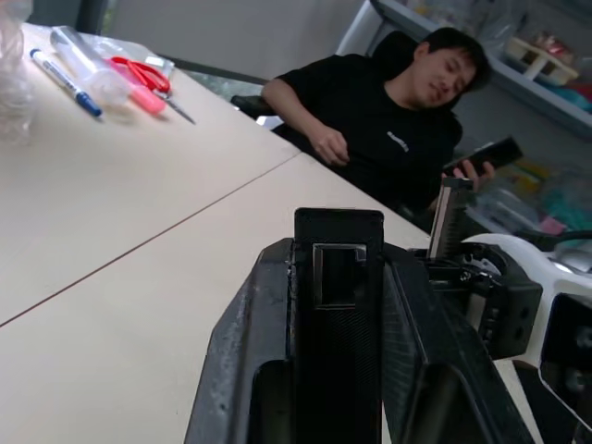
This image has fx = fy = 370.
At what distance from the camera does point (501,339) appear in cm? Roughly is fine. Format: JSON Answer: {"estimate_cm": 14}
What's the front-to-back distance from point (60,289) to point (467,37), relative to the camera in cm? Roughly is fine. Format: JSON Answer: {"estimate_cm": 73}
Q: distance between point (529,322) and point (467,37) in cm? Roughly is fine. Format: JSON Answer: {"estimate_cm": 102}
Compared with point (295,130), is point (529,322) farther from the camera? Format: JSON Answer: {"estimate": false}
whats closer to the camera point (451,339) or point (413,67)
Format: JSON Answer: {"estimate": "point (451,339)"}
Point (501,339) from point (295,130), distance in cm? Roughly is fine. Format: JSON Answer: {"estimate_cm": 88}
